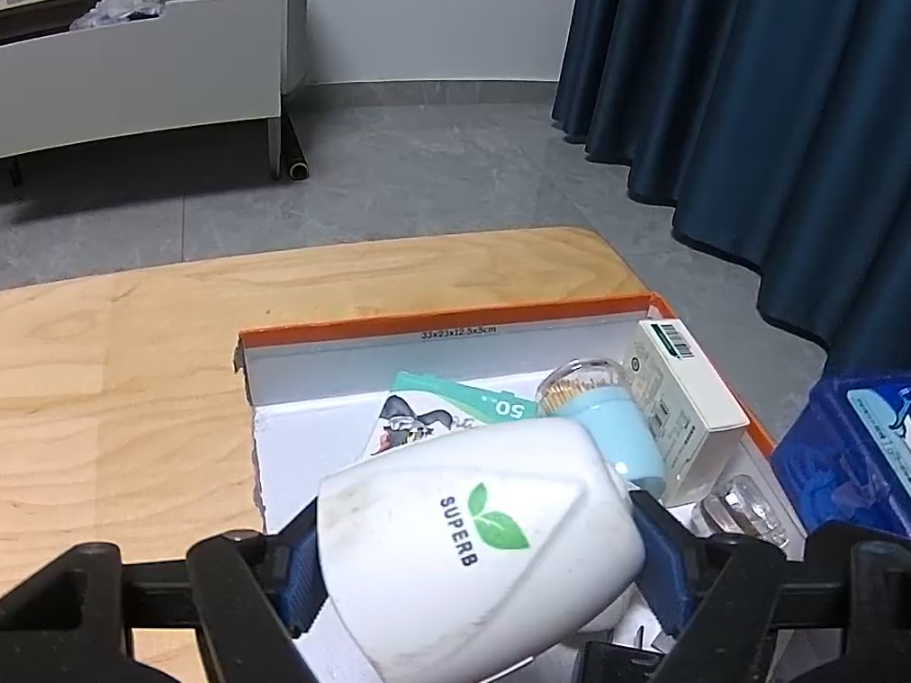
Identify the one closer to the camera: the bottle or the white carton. the bottle
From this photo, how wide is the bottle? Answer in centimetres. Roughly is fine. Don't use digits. six centimetres
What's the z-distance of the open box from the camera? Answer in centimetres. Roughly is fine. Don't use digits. thirty-four centimetres
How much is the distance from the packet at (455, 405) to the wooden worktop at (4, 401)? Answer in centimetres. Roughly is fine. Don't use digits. twenty-five centimetres
